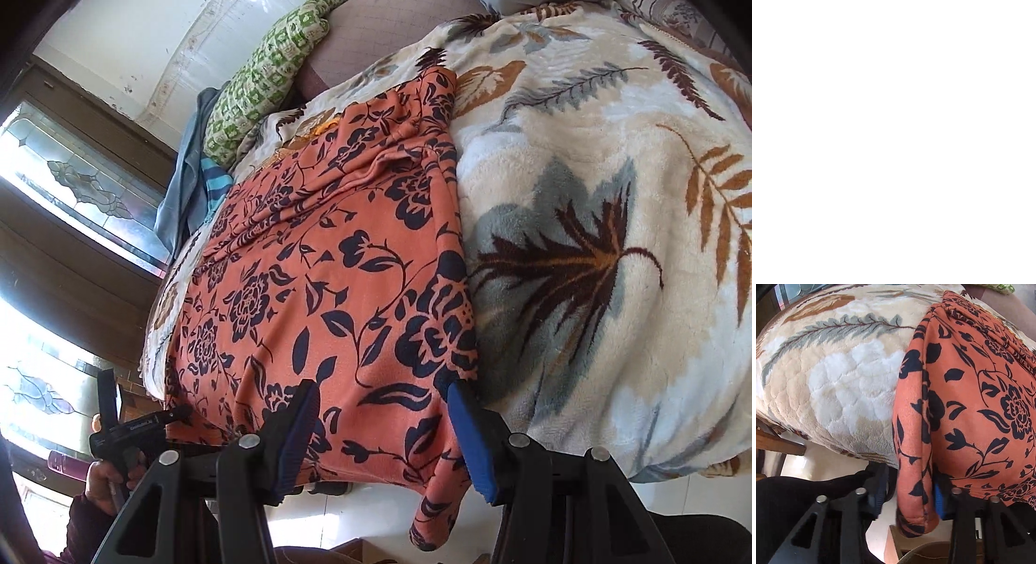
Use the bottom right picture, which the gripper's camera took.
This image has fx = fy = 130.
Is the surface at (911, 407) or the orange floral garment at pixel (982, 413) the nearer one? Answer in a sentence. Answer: Comparing the surface at (911, 407) and the orange floral garment at pixel (982, 413), the smaller distance from the camera belongs to the surface at (911, 407).
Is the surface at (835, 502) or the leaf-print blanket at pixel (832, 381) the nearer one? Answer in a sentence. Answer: Comparing the surface at (835, 502) and the leaf-print blanket at pixel (832, 381), the smaller distance from the camera belongs to the surface at (835, 502).
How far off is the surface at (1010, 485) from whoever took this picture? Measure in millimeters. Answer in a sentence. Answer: The distance from the camera to the surface at (1010, 485) is 114 millimeters.
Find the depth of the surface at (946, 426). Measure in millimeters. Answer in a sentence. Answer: Seen from the camera, the surface at (946, 426) lies at a depth of 104 millimeters.
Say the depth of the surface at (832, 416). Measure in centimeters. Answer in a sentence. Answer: The camera sees the surface at (832, 416) at a depth of 11.3 centimeters.
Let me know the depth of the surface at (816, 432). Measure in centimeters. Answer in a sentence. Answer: Seen from the camera, the surface at (816, 432) lies at a depth of 12.3 centimeters.
